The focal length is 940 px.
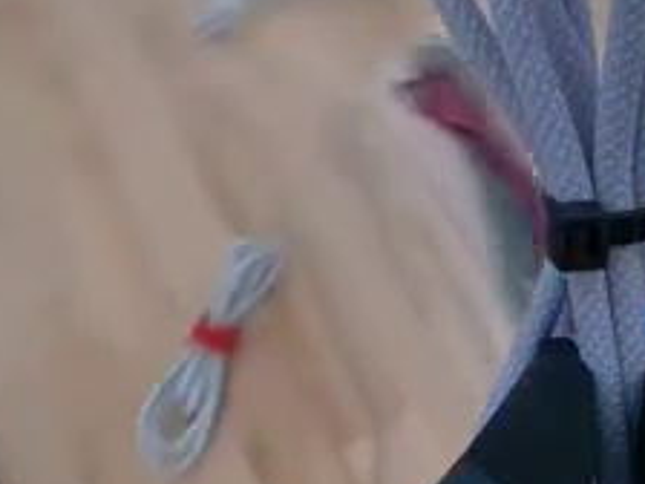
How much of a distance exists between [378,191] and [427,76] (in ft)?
0.21

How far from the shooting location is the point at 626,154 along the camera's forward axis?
91 mm

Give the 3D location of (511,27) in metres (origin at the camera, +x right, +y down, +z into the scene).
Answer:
(0.019, -0.022, 0.093)

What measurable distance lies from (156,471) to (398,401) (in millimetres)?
141

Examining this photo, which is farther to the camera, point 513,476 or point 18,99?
point 18,99

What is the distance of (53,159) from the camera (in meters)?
0.59

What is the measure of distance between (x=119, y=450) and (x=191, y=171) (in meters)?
0.15

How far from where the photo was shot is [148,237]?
21.77 inches

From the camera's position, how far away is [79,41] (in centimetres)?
60.2

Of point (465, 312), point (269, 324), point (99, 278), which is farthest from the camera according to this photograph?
point (99, 278)

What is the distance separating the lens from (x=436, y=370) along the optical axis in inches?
18.03

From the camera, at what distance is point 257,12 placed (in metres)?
0.54

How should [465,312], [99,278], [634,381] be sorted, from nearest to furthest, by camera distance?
[634,381]
[465,312]
[99,278]

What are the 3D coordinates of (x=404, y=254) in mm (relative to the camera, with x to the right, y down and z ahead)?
(42, 6, 476)

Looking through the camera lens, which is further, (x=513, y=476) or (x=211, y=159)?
(x=211, y=159)

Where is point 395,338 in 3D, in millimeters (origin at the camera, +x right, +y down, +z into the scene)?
(38, 48, 471)

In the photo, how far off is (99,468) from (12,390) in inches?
2.97

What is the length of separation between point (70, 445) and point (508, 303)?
25.9cm

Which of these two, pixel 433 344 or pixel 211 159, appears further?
pixel 211 159

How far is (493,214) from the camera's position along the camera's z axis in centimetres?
45.6

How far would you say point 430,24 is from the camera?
0.49 m

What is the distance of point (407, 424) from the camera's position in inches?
18.13

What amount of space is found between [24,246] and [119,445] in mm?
135
